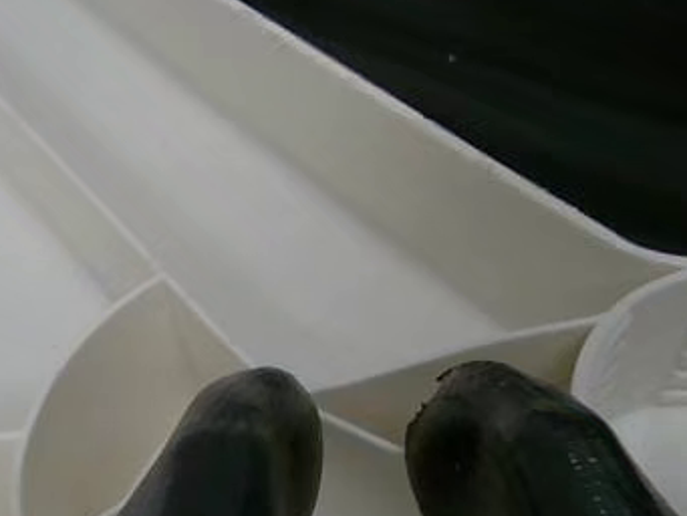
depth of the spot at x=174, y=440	0.075 m
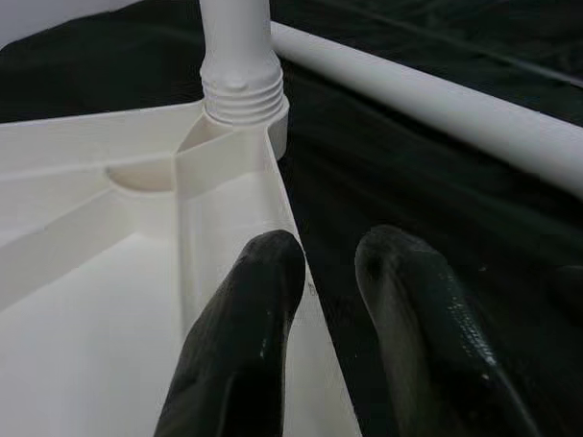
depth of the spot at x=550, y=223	0.225 m
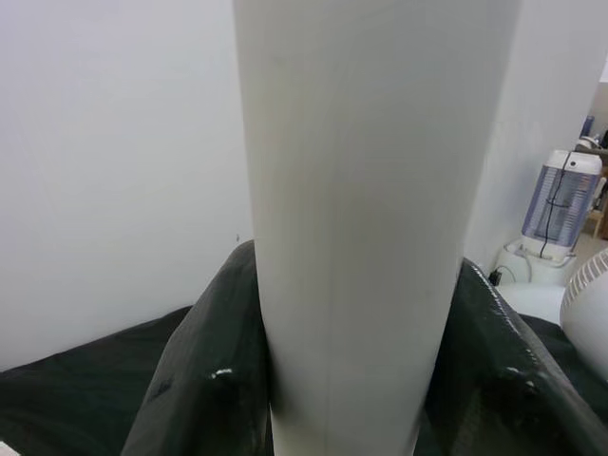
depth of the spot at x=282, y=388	0.067 m
